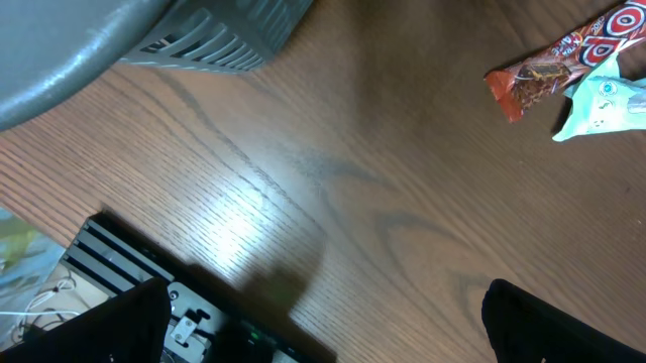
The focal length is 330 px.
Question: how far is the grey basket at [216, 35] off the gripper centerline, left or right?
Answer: Left by 4.7cm.

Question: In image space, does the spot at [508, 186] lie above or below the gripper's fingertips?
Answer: Above.

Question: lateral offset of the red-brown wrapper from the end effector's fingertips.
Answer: Right by 19.8cm.

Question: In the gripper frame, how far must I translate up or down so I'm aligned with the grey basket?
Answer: Up by 6.7cm.

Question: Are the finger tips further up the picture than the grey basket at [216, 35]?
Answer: No.

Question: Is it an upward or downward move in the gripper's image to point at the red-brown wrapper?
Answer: Up.

